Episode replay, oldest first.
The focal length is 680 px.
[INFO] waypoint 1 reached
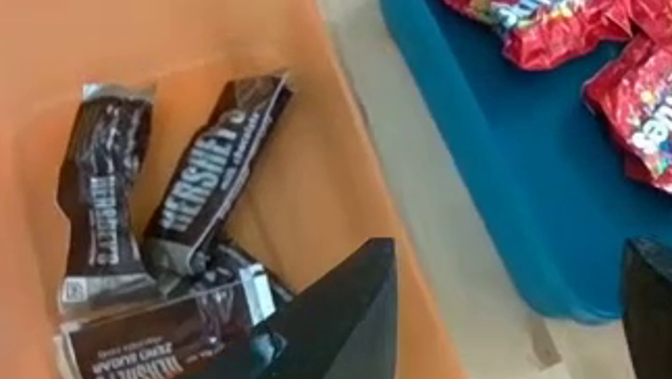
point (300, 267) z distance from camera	26.4 cm.
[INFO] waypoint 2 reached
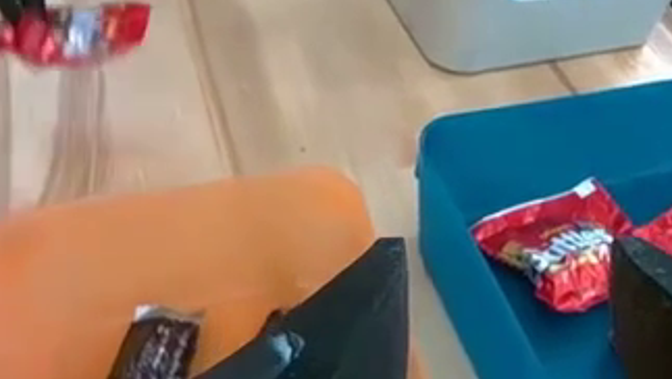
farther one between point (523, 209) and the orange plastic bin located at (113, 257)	Point (523, 209).
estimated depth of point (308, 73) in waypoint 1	26.9 cm.
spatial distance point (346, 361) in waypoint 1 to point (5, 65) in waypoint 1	23.1 cm.
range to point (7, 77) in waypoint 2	39.0 cm.
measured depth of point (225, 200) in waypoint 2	26.9 cm.
